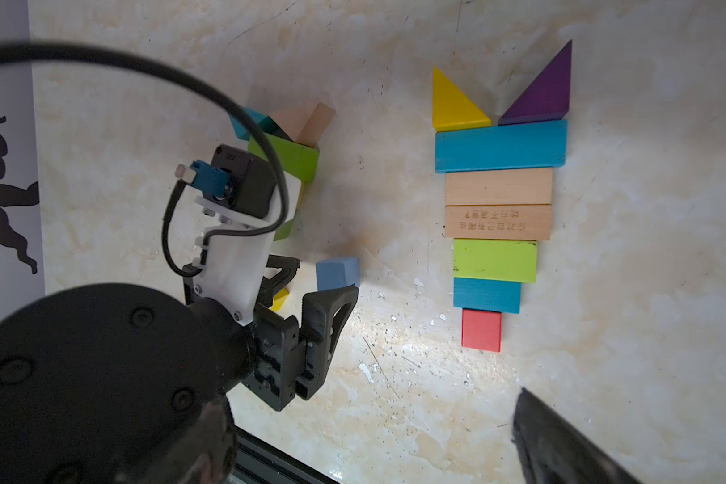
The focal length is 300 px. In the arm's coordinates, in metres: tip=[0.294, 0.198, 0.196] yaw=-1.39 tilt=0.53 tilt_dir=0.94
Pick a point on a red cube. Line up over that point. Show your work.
Red cube: pixel (482, 329)
Spot straight below the gripper: (450, 290)
Error right in the image ≈ 0.027 m
Error up in the image ≈ -0.025 m
Image right, in the arm's axes = (cos(yaw), sin(yaw)) = (cos(-1.39), sin(-1.39)) = (0.180, -0.984)
Image up, in the arm's axes = (-sin(yaw), cos(yaw)) = (0.984, 0.180)
Move = error right · image right + error up · image up = 0.027 · (0.180, -0.984) + (-0.025) · (0.984, 0.180) = (-0.020, -0.031) m
Target = tip + move = (0.294, 0.198) + (-0.020, -0.031) = (0.274, 0.167) m
Length of the move = √((-0.020)² + (-0.031)²) = 0.037 m
Already lined up (within 0.02 m)? 0.037 ≥ 0.02, so no
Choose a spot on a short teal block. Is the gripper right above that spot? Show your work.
Short teal block: pixel (487, 294)
Spot straight below the gripper: (450, 290)
Error right in the image ≈ 0.030 m
Error up in the image ≈ 0.003 m
Image right, in the arm's axes = (cos(yaw), sin(yaw)) = (cos(-1.39), sin(-1.39)) = (0.180, -0.984)
Image up, in the arm's axes = (-sin(yaw), cos(yaw)) = (0.984, 0.180)
Move = error right · image right + error up · image up = 0.030 · (0.180, -0.984) + 0.003 · (0.984, 0.180) = (0.008, -0.029) m
Target = tip + move = (0.294, 0.198) + (0.008, -0.029) = (0.302, 0.169) m
Length of the move = √(0.008² + (-0.029)²) = 0.030 m
Lined up (within 0.02 m)? 0.030 ≥ 0.02, so no
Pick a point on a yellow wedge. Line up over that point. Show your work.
Yellow wedge: pixel (455, 103)
Spot straight below the gripper: (450, 290)
Error right in the image ≈ 0.004 m
Error up in the image ≈ 0.138 m
Image right, in the arm's axes = (cos(yaw), sin(yaw)) = (cos(-1.39), sin(-1.39)) = (0.180, -0.984)
Image up, in the arm's axes = (-sin(yaw), cos(yaw)) = (0.984, 0.180)
Move = error right · image right + error up · image up = 0.004 · (0.180, -0.984) + 0.138 · (0.984, 0.180) = (0.137, 0.021) m
Target = tip + move = (0.294, 0.198) + (0.137, 0.021) = (0.431, 0.219) m
Length of the move = √(0.137² + 0.021²) = 0.139 m
Already lined up (within 0.02 m)? 0.139 ≥ 0.02, so no
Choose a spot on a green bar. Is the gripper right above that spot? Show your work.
Green bar: pixel (494, 261)
Spot straight below the gripper: (450, 290)
Error right in the image ≈ 0.035 m
Error up in the image ≈ 0.028 m
Image right, in the arm's axes = (cos(yaw), sin(yaw)) = (cos(-1.39), sin(-1.39)) = (0.180, -0.984)
Image up, in the arm's axes = (-sin(yaw), cos(yaw)) = (0.984, 0.180)
Move = error right · image right + error up · image up = 0.035 · (0.180, -0.984) + 0.028 · (0.984, 0.180) = (0.034, -0.029) m
Target = tip + move = (0.294, 0.198) + (0.034, -0.029) = (0.328, 0.169) m
Length of the move = √(0.034² + (-0.029)²) = 0.045 m
Lined up (within 0.02 m)? 0.045 ≥ 0.02, so no
